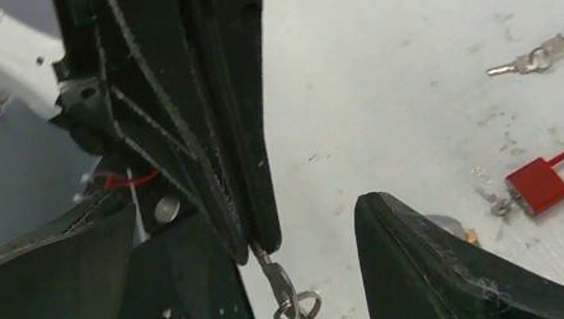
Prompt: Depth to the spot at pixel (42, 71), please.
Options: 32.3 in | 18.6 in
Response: 18.6 in

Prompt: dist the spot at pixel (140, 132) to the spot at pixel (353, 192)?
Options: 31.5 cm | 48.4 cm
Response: 31.5 cm

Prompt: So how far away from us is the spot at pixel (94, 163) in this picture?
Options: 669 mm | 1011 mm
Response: 669 mm

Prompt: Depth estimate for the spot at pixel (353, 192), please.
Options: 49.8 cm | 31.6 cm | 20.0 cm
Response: 49.8 cm

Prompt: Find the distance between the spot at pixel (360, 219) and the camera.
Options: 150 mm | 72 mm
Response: 150 mm

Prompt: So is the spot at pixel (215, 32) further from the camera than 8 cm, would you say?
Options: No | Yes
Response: Yes

